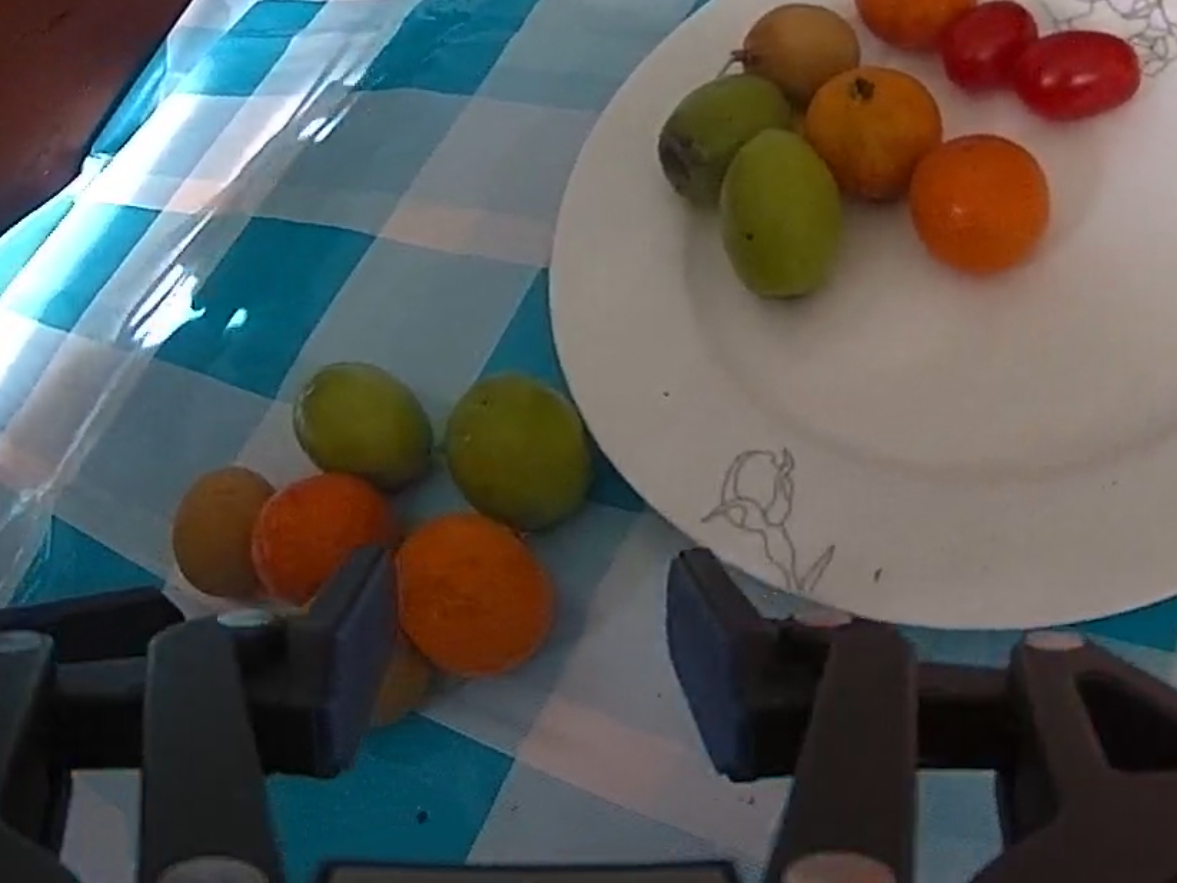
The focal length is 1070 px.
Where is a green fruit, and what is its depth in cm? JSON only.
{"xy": [780, 202], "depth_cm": 21.3}
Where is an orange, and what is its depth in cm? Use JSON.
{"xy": [978, 195], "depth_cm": 19.5}
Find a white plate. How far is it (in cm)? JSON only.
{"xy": [1074, 434], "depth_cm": 18.1}
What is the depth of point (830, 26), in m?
0.244
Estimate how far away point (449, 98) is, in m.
0.332
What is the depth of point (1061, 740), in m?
0.068
